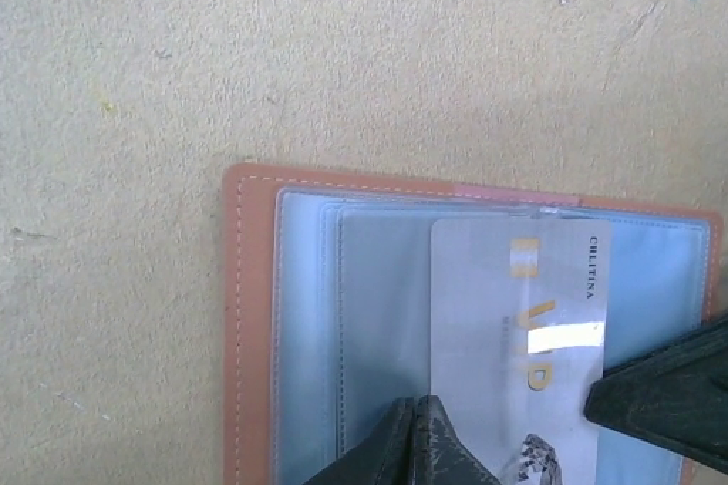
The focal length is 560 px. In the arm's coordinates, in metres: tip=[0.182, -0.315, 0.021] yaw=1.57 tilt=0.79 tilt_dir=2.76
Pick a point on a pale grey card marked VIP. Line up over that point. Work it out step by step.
Pale grey card marked VIP: at (518, 283)
Spot straight below the gripper: (403, 400)
Offset right in the image ≈ 0.034 m
Offset up in the image ≈ 0.032 m
Image right, in the arm's axes = (cos(yaw), sin(yaw)) = (cos(1.57), sin(1.57)) = (0.001, 1.000)
Image up, in the arm's axes = (-sin(yaw), cos(yaw)) = (-1.000, 0.001)
Move = offset right * image right + offset up * image up = 0.034 * (0.001, 1.000) + 0.032 * (-1.000, 0.001) = (-0.032, 0.034) m
Goal = tip + move = (0.182, -0.315) + (-0.032, 0.034) = (0.150, -0.281) m
Length of the move = sqrt((-0.032)^2 + 0.034^2) = 0.047 m
Lined up already (within 0.02 m)? 0.047 >= 0.02, so no
